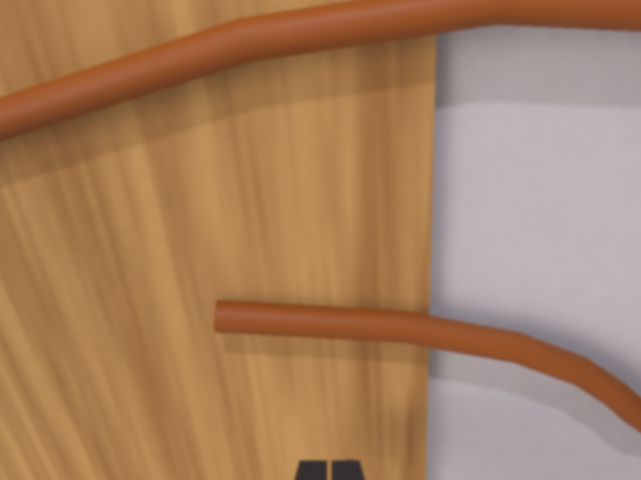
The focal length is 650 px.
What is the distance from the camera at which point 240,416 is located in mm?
120

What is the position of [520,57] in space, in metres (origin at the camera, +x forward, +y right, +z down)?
(0.088, 0.027, -0.025)

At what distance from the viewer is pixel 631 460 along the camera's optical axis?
13.0 cm

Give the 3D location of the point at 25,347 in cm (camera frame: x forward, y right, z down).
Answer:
(11.2, -5.1, 1.9)

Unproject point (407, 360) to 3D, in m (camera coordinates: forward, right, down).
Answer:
(0.113, 0.015, 0.021)

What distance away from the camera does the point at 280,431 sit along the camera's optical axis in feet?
0.402

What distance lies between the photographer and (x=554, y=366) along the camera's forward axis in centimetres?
10.7

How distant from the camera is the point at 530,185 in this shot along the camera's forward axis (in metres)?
0.098

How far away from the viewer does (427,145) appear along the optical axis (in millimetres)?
92

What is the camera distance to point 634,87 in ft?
0.296

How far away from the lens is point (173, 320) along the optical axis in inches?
4.28

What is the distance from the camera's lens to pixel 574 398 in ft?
0.398
